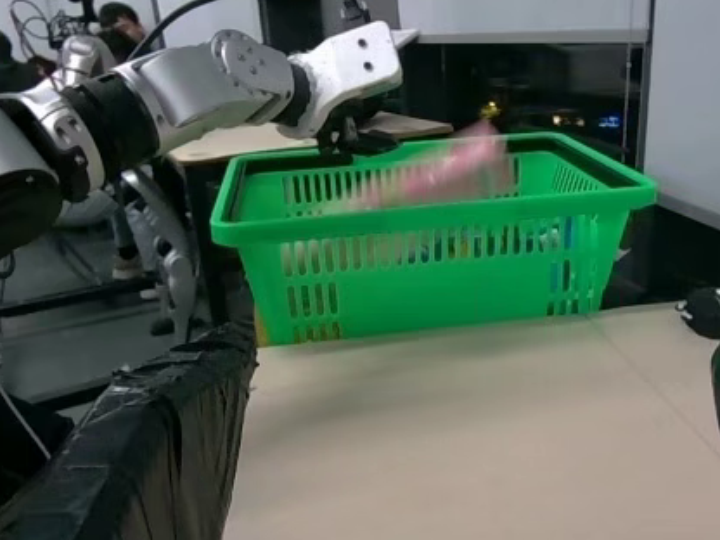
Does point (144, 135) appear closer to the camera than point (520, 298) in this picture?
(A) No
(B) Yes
B
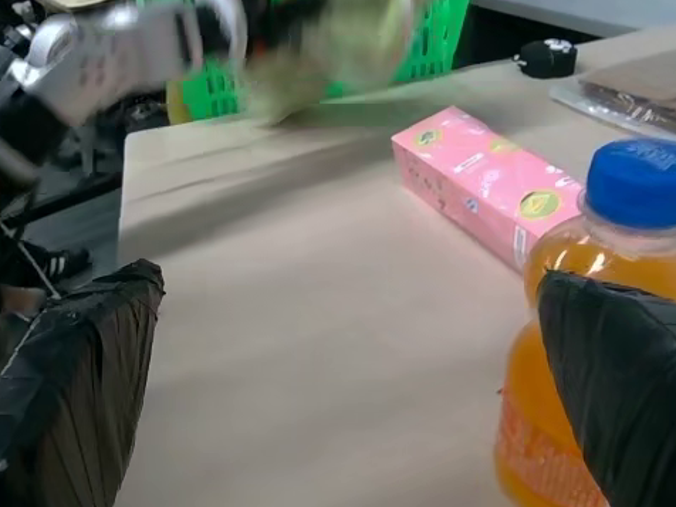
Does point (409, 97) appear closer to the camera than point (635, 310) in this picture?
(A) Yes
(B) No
B
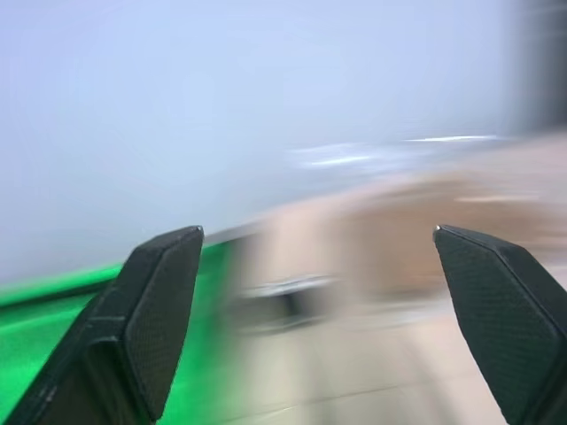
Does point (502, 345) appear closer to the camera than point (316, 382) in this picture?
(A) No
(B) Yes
B
